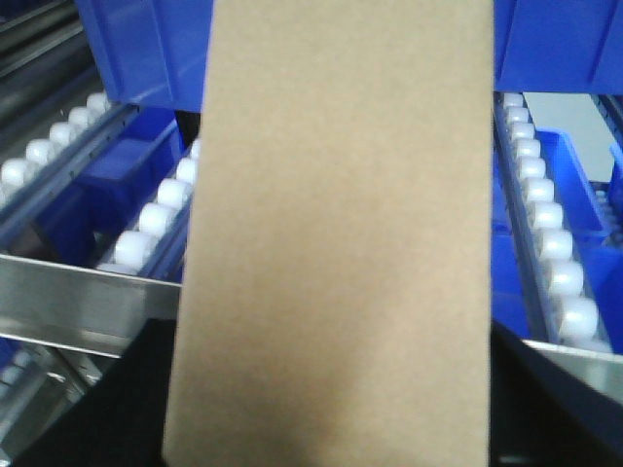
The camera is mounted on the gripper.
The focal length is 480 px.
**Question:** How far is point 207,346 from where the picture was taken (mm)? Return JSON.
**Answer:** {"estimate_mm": 80}

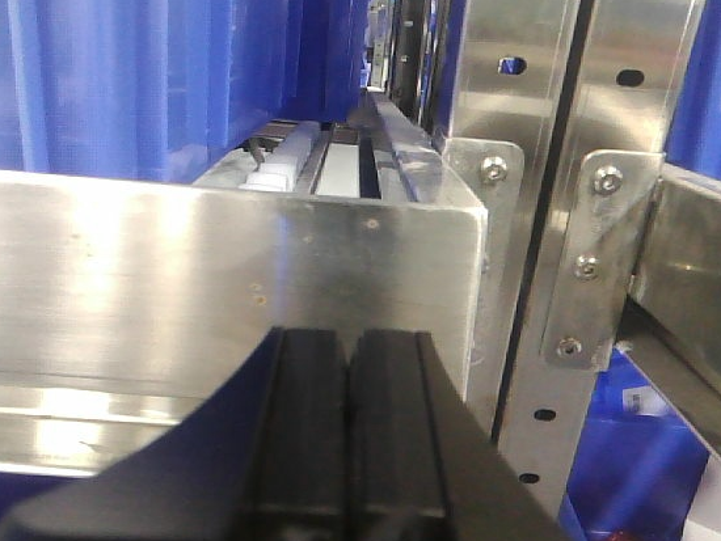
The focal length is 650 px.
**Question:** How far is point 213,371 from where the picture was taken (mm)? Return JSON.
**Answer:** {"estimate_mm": 199}

